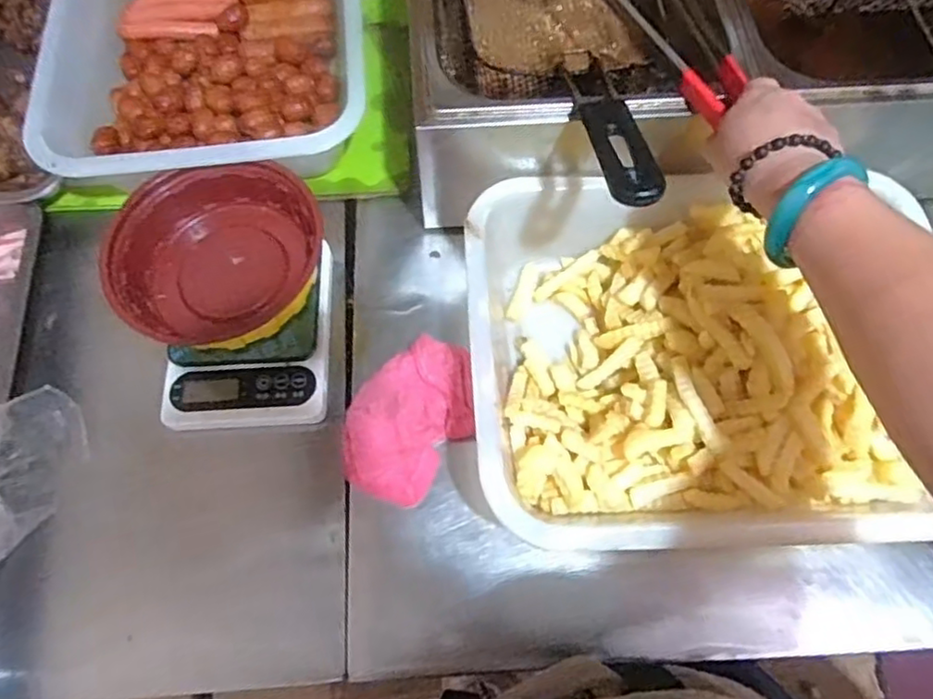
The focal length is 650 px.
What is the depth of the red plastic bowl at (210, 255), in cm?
56.5
